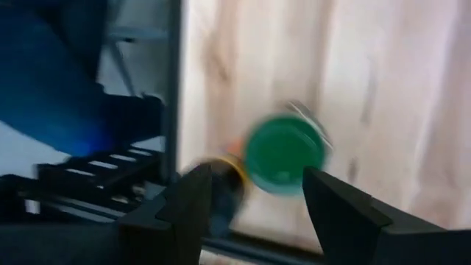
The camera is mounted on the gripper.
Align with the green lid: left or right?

right

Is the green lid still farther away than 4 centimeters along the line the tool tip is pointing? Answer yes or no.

no

